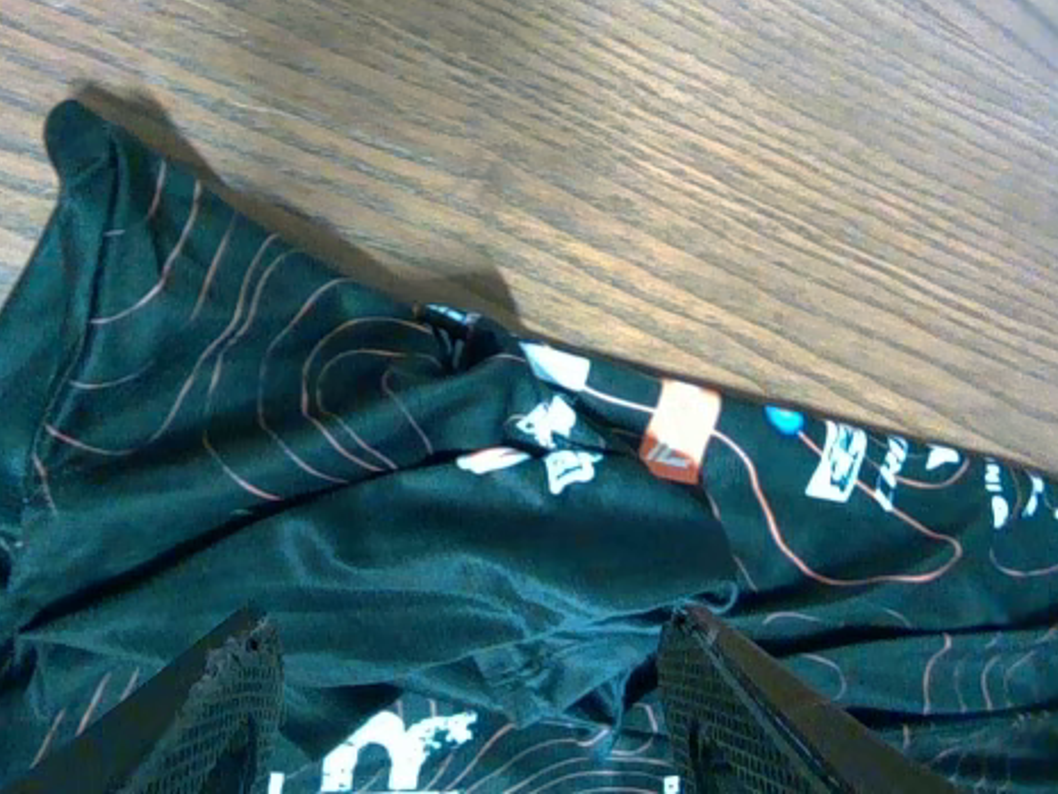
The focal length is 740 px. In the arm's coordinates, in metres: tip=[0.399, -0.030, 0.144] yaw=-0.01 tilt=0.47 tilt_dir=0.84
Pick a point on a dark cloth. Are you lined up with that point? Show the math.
Dark cloth: pixel (230, 437)
Where the gripper would land: (331, 453)
Offset right in the image: about -0.028 m
Offset up in the image: about 0.005 m
Image right, in the arm's axes = (cos(yaw), sin(yaw)) = (cos(-0.01), sin(-0.01)) = (1.000, -0.010)
Image up, in the arm's axes = (-sin(yaw), cos(yaw)) = (0.010, 1.000)
Move = offset right * image right + offset up * image up = -0.028 * (1.000, -0.010) + 0.005 * (0.010, 1.000) = (-0.028, 0.005) m
Goal = tip + move = (0.399, -0.030) + (-0.028, 0.005) = (0.371, -0.025) m
Length of the move = sqrt((-0.028)^2 + 0.005^2) = 0.028 m
Lined up (within 0.02 m)? 0.028 >= 0.02, so no
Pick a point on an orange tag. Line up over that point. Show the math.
Orange tag: pixel (685, 415)
Where the gripper would land: (331, 453)
Offset right in the image: about 0.135 m
Offset up in the image: about 0.004 m
Image right, in the arm's axes = (cos(yaw), sin(yaw)) = (cos(-0.01), sin(-0.01)) = (1.000, -0.010)
Image up, in the arm's axes = (-sin(yaw), cos(yaw)) = (0.010, 1.000)
Move = offset right * image right + offset up * image up = 0.135 * (1.000, -0.010) + 0.004 * (0.010, 1.000) = (0.135, 0.003) m
Goal = tip + move = (0.399, -0.030) + (0.135, 0.003) = (0.534, -0.027) m
Length of the move = sqrt(0.135^2 + 0.003^2) = 0.135 m
Lined up to begin with (within 0.02 m)? 0.135 >= 0.02, so no
